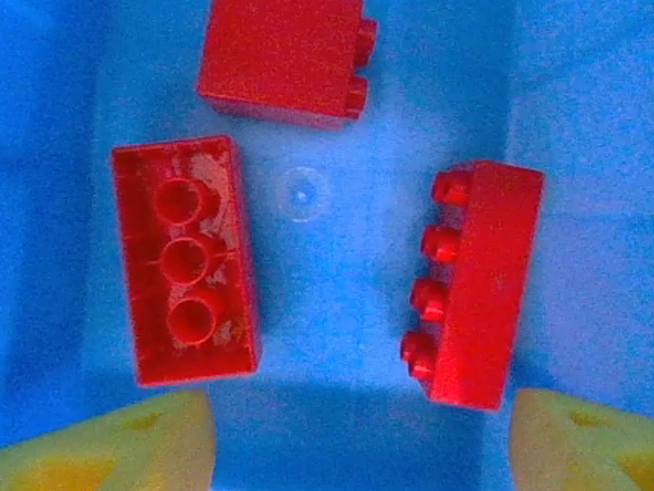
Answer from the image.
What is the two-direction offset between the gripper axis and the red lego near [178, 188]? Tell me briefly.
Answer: Jog 5.0 centimetres to the left and 0.1 centimetres up.
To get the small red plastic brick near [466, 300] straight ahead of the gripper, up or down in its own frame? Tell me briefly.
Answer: Move down.
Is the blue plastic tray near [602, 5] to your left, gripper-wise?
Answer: No
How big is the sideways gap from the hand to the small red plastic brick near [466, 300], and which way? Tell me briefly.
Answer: Close to 2.8 centimetres to the right.
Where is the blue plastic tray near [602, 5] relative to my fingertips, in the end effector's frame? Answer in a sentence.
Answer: Shift 5.7 centimetres to the right, 5.1 centimetres up and 7.7 centimetres forward.
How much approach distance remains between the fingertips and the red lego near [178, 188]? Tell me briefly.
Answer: Around 8.2 centimetres to go.
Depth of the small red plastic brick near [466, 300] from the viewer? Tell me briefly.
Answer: That's 15.7 centimetres.
